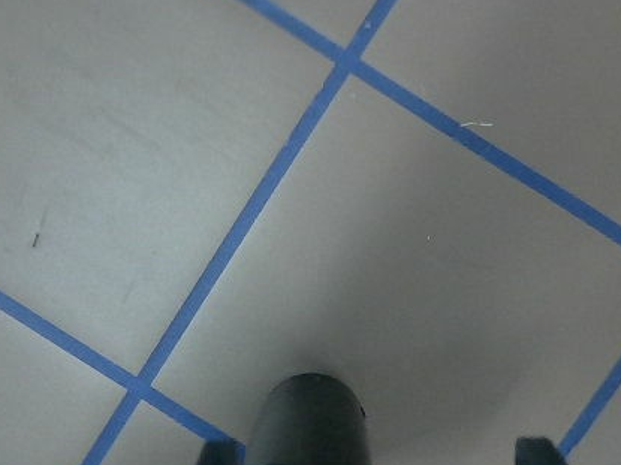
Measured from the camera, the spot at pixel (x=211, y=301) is forty-three centimetres away.
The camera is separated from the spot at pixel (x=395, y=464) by forty-three centimetres.
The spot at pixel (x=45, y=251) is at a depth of forty-three centimetres.
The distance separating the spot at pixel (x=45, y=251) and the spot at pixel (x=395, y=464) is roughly twenty-five centimetres.
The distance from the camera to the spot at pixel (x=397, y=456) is forty-three centimetres.
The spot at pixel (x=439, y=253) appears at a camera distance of forty-two centimetres.
